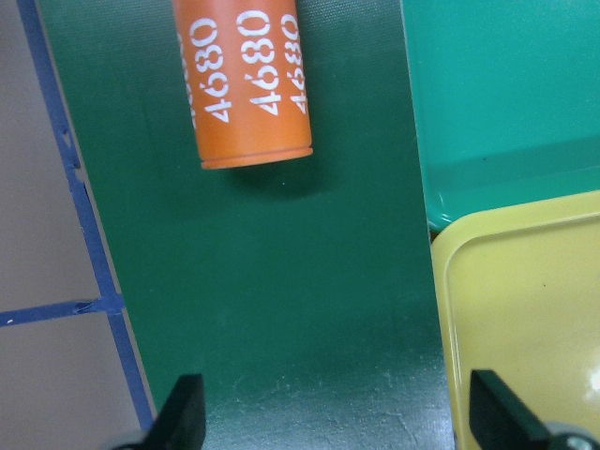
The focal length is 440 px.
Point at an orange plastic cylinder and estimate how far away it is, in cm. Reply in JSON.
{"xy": [240, 44], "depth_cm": 14.7}
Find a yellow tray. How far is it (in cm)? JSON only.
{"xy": [517, 267], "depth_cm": 28.3}
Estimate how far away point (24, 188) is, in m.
0.266
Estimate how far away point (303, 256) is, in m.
0.207
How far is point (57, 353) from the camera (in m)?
0.291
